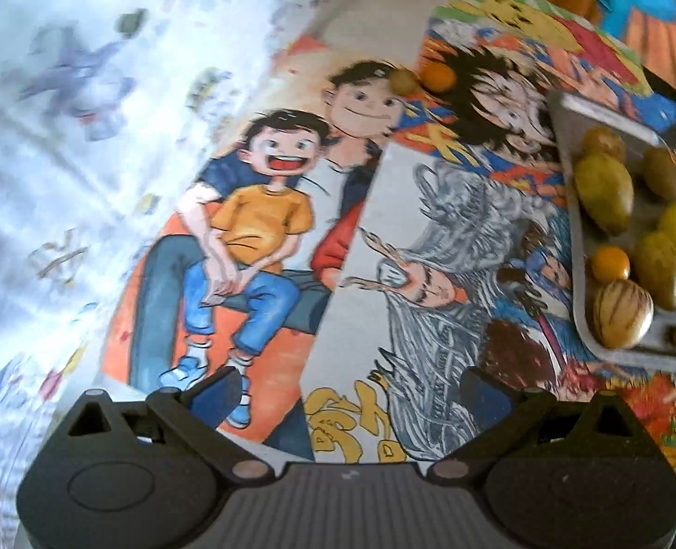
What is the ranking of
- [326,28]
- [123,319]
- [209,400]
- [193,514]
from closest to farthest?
[193,514], [209,400], [123,319], [326,28]

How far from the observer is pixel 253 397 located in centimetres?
20.0

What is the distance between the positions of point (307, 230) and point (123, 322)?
0.15 meters

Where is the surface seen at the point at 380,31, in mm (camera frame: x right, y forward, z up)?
(48, 338, 297)

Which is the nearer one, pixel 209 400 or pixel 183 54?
pixel 209 400

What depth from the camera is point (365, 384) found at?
0.20 metres

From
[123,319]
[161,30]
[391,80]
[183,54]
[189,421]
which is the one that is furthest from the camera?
[391,80]

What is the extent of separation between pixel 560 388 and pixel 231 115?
1.012ft

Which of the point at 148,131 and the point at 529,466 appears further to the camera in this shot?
the point at 148,131

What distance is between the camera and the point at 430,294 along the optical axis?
223 millimetres

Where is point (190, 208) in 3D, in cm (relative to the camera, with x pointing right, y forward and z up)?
(-11.5, 24.7, 5.2)

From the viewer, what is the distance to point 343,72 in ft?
1.01

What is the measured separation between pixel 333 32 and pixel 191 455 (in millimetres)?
431

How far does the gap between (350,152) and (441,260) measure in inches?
4.60

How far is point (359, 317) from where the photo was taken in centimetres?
21.8

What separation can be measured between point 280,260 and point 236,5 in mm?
182

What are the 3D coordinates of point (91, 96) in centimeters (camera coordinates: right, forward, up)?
(-11.6, 11.3, 8.5)

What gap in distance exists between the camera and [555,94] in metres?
0.28

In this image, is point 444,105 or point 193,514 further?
point 444,105

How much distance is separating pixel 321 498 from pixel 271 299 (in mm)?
181

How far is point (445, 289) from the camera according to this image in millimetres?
223

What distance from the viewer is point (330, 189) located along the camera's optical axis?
258 mm

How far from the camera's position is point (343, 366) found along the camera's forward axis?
204 mm
